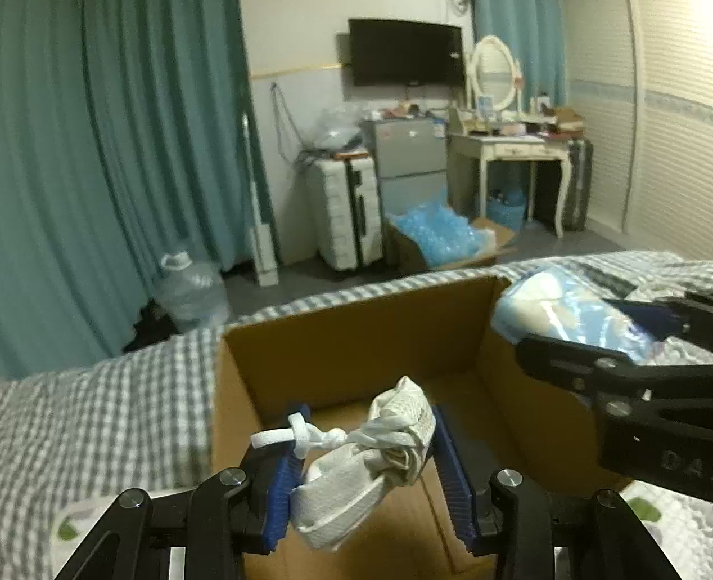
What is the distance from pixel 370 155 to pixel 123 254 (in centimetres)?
139.1

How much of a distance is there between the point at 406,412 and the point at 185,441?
0.840 feet

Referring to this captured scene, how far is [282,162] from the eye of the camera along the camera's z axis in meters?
1.791

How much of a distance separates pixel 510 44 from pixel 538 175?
3.091ft

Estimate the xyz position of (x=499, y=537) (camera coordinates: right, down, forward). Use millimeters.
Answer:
(32, 54, 57)

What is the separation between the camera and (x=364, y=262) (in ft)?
5.863

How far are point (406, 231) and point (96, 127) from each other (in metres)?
1.703

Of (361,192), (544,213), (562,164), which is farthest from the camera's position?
(544,213)

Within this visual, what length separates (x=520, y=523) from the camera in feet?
0.178

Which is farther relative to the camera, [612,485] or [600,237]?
[600,237]

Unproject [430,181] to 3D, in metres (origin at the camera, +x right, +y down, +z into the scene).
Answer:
(0.375, -0.561, 1.699)

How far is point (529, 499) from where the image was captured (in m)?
0.061

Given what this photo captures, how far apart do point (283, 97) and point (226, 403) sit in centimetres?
183.4

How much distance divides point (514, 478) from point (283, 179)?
193.6 centimetres

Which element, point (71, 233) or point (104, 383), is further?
point (71, 233)

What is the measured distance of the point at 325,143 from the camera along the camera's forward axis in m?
1.522

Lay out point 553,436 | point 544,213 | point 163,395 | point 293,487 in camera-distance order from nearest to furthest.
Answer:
1. point 293,487
2. point 553,436
3. point 163,395
4. point 544,213

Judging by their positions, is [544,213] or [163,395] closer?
[163,395]

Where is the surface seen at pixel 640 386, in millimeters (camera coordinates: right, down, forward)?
(83, 26, 73)

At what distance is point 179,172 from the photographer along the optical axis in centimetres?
166.0

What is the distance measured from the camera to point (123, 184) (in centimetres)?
152.2

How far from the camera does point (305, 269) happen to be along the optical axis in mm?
1963

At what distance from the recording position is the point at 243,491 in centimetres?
7.0
